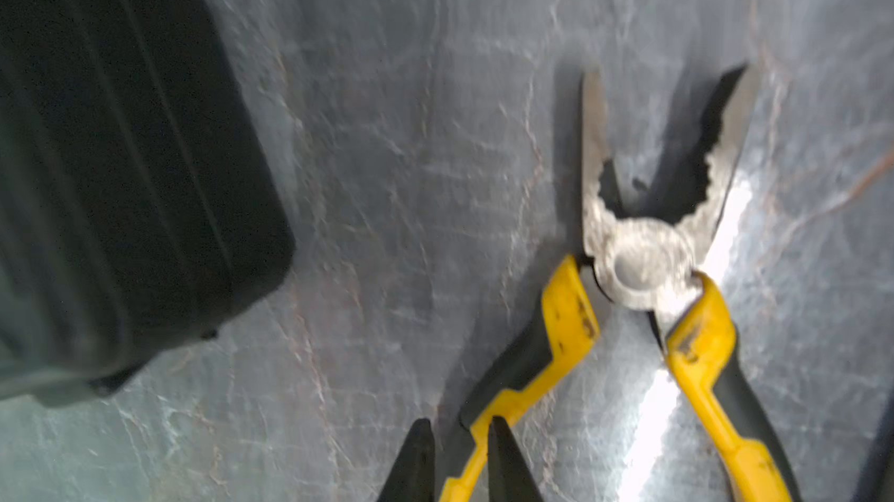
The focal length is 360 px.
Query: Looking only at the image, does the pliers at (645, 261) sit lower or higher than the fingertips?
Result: higher
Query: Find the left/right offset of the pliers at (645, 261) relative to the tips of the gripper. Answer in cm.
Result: 4.2 cm right
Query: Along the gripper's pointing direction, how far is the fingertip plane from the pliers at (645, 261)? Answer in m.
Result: 0.011 m
